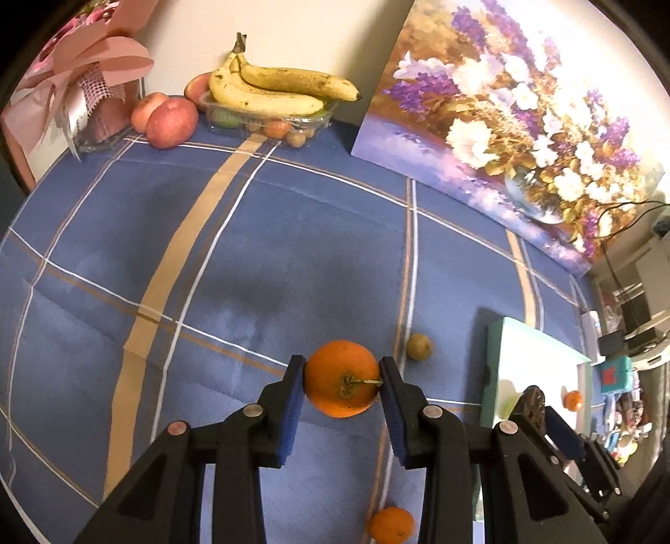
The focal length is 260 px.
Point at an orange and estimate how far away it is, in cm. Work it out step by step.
Pixel: (338, 367)
Edges: (305, 366), (377, 391)
Size in pixels = √((377 - 305)² + (391 - 366)²) = 76 px
Actual size ≈ 3.2 cm
Depth = focal length × actual size / size in pixels = 260 × 3.2 / 76 = 10.9 cm
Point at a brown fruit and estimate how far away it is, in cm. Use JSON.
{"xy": [419, 346], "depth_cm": 21.4}
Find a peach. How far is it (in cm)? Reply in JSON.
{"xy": [173, 121], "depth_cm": 22.0}
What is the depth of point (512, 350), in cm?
26.4
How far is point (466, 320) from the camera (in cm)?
26.1
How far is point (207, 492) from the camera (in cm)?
13.5
